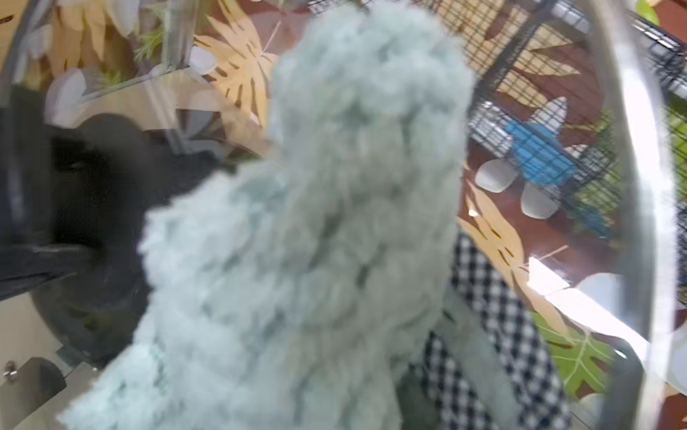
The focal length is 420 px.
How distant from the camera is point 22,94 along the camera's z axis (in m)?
0.096

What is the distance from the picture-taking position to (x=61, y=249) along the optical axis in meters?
0.107

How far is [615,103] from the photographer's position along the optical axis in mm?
100

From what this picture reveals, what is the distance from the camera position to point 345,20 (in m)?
0.062

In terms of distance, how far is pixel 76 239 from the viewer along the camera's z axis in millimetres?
114

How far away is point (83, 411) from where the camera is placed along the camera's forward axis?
81mm

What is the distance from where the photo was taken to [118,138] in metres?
0.123

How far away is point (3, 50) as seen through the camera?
1.728ft
